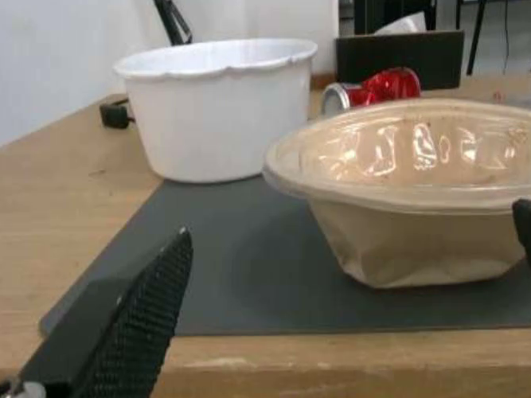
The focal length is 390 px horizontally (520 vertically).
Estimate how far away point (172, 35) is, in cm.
67.1
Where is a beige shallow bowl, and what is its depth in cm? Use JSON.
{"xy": [382, 212], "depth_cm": 20.0}
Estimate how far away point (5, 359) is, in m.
0.226
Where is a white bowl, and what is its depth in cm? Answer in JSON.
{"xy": [212, 103], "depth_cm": 36.5}
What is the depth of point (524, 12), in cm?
262.5
